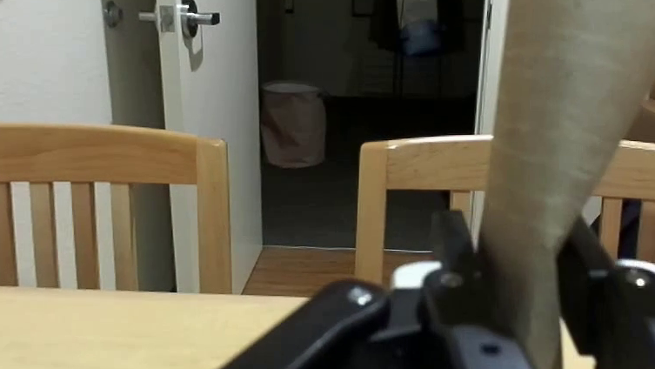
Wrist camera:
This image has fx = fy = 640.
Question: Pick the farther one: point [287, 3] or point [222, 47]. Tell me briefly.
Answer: Farther: point [287, 3]

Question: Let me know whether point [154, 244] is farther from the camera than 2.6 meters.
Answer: No.

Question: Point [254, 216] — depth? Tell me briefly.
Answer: 2.60 meters from the camera.

